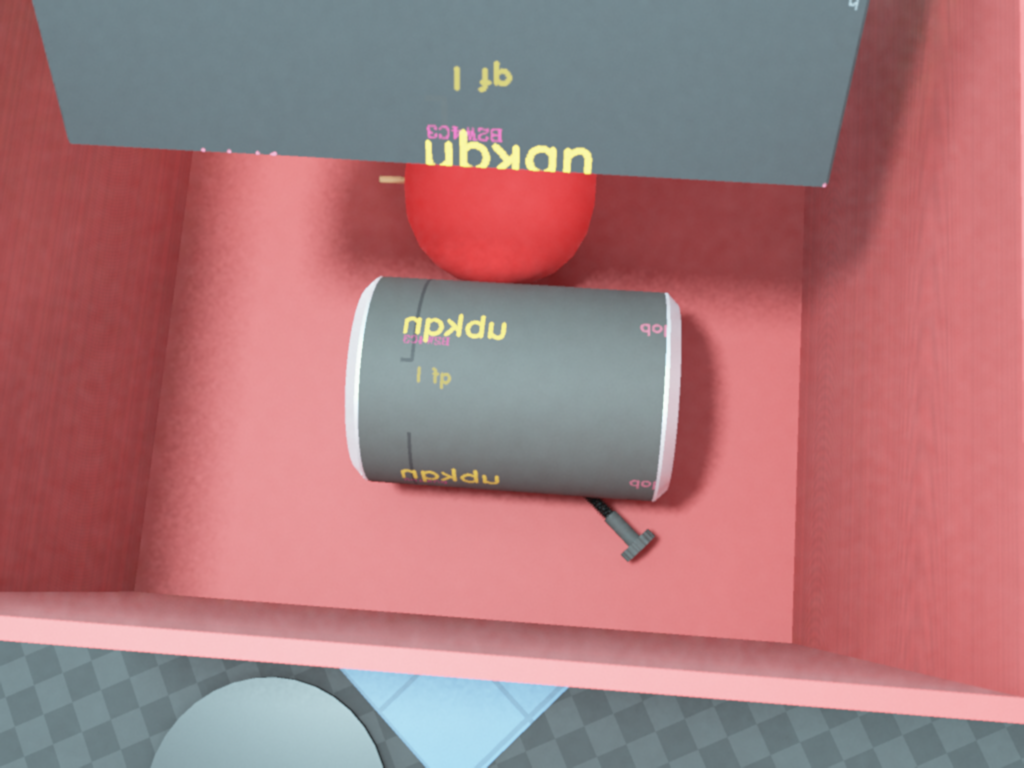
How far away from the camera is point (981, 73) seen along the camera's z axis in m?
0.244

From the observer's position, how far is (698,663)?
9.10 inches

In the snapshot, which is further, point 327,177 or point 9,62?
point 327,177

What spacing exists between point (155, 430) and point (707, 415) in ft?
0.713

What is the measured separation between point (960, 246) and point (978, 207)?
12mm

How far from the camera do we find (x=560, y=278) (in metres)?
0.443

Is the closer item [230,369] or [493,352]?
[493,352]

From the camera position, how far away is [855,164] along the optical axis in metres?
0.359

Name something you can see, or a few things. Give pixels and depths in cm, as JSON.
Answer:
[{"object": "bolt", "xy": [621, 528], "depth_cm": 41.4}]

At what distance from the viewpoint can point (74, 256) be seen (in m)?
0.362

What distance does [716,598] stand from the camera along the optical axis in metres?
0.417

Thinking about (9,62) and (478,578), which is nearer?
(9,62)

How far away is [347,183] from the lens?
45.5 cm

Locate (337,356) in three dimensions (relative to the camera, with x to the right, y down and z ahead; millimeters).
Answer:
(-69, -11, 442)

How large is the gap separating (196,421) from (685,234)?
0.684 feet

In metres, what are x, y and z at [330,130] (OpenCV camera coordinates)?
(-0.044, -0.061, 0.266)

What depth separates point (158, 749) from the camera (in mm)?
417

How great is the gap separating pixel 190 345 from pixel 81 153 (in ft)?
0.340
